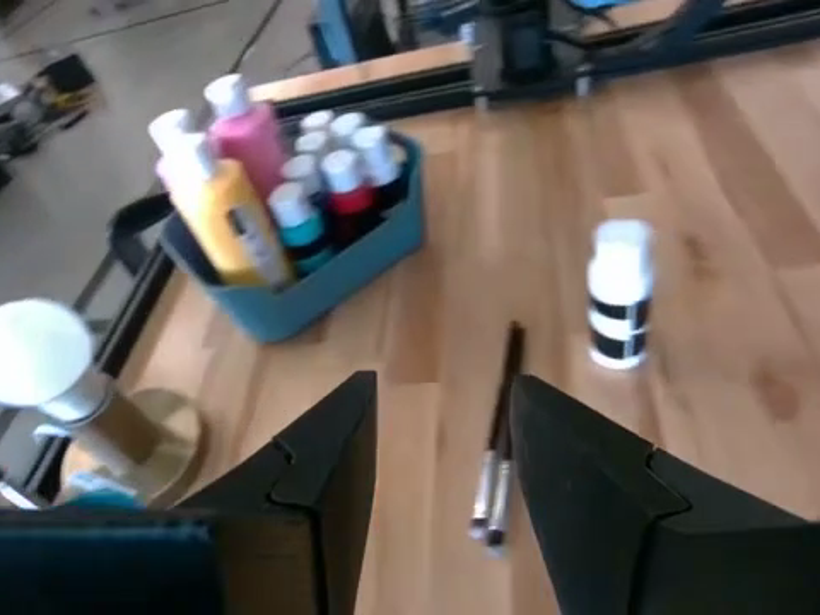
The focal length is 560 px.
### Quick question: the yellow bottle at (216, 202) or the pink bottle at (243, 130), which is closer to the gripper's fingertips?
The yellow bottle.

### Considering only the image's vertical axis, to reach the pink bottle at (243, 130), which way does the grey-blue bin at (269, 313) need to move?
Up.

### Should the grey-blue bin at (269, 313) be moved right or left so that it lands in the horizontal middle of the photo?
Right.

